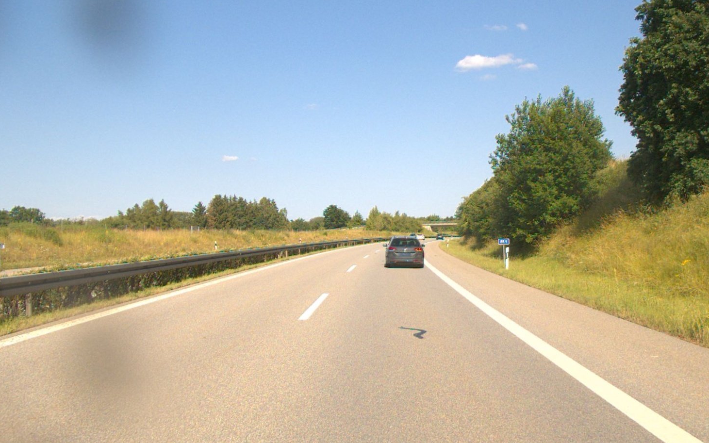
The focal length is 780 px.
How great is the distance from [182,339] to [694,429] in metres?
7.20

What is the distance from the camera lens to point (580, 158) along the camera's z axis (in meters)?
43.3

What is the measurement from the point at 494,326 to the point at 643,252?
14691 mm

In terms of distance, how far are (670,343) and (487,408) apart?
525 centimetres

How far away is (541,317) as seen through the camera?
1435 cm

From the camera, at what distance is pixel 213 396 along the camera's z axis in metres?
7.32

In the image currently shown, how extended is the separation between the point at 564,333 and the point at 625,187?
28833mm

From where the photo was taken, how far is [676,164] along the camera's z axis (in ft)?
100

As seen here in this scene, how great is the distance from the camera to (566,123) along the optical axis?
1844 inches

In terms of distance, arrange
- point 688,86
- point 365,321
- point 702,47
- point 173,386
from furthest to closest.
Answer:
1. point 688,86
2. point 702,47
3. point 365,321
4. point 173,386

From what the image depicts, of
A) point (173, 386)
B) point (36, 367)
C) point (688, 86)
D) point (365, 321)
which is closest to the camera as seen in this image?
point (173, 386)

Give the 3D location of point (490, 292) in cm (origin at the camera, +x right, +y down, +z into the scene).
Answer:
(355, 177, 2031)

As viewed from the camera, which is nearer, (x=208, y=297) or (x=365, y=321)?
(x=365, y=321)

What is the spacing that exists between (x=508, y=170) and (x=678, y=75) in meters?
18.5

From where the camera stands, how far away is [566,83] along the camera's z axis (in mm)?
46943

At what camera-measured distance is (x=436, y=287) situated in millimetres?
22033

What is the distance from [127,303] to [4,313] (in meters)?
2.87

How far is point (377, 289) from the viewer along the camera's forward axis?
20758mm

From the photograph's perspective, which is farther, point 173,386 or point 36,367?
point 36,367

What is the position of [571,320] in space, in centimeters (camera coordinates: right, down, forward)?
(383, 168, 1366)

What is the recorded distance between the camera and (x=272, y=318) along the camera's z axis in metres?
13.8

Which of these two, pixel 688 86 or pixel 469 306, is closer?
pixel 469 306

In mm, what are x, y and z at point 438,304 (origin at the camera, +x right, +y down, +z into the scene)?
(1801, 1704, 16764)
